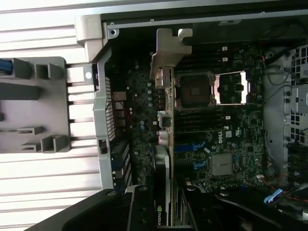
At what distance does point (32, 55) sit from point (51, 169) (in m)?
0.255

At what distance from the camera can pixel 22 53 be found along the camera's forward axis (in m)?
0.404

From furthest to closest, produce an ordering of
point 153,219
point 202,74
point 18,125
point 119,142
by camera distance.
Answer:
point 18,125
point 202,74
point 119,142
point 153,219

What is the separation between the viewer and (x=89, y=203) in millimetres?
88

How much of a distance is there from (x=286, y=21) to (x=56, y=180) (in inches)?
20.77

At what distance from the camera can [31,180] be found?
434mm

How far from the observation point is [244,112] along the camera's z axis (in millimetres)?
395

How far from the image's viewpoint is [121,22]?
9.22 inches

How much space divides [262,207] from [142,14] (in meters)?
0.232

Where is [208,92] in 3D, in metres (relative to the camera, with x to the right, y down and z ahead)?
(0.112, -0.051, 0.388)

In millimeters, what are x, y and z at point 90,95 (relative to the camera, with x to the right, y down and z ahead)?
(-137, -47, 411)

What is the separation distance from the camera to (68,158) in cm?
42.7

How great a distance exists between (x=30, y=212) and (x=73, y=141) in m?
0.206

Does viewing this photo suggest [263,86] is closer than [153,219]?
No

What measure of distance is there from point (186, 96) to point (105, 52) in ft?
0.642

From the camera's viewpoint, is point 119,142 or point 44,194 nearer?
point 119,142

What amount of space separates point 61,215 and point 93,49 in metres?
0.209

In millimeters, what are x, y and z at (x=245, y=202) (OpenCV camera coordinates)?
(44, 41, 91)

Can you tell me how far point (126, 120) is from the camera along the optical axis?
1.283 ft

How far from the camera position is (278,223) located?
7.3 centimetres

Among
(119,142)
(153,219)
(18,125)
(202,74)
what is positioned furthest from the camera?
(18,125)

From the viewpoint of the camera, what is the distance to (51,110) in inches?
16.17

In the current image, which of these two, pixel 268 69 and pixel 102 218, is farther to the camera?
pixel 268 69
